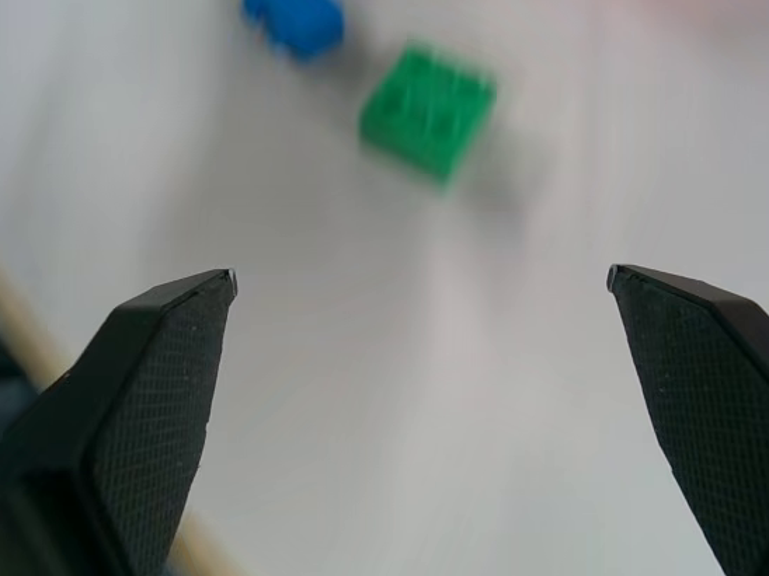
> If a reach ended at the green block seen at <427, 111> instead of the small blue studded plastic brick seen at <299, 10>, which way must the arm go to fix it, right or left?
left
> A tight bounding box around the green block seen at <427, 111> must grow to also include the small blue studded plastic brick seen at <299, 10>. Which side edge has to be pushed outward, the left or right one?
left
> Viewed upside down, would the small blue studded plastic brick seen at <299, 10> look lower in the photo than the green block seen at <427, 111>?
yes
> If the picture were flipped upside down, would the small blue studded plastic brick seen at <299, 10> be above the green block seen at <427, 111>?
no
